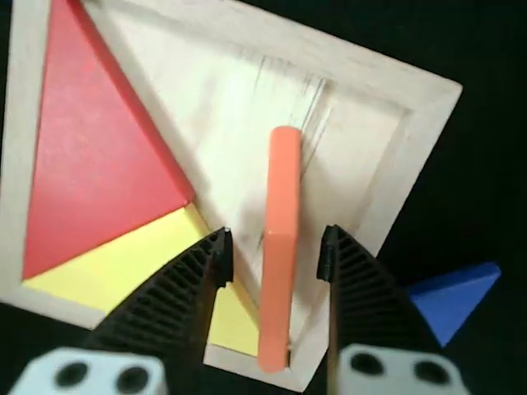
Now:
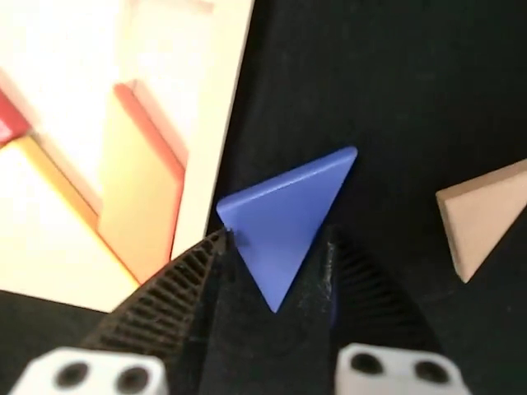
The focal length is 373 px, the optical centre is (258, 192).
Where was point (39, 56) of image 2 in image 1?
[220, 132]
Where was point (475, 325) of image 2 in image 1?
out of view
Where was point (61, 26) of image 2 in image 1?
[248, 108]
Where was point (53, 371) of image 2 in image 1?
on the gripper
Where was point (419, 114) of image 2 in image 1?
out of view
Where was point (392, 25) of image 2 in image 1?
out of view
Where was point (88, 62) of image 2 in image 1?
[266, 142]
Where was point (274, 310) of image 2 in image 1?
hidden
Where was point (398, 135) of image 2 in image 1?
out of view
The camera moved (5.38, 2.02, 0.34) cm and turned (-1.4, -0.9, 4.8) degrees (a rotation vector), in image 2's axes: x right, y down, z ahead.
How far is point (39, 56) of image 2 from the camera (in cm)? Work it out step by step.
In image 1: (220, 132)
Lens distortion: small
With the camera's turn undone = (220, 132) rotated by (1.4, 0.9, -4.8) degrees = (220, 126)
Parallax in x = 220 - 39 = 181 px
Pixels from centre = 220 - 258 = -38 px
Depth = (focal length * move right - pixels from centre * move ahead) / parallax = (373 * 5.38 - (-38) * 0.34) / 181 = (2006.74 - (-12.92)) / 181 = 2019.66 / 181 = 11.2 cm
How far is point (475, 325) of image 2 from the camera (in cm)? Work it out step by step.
In image 1: out of view, so can't triangulate
Estimated depth: about 14.9 cm
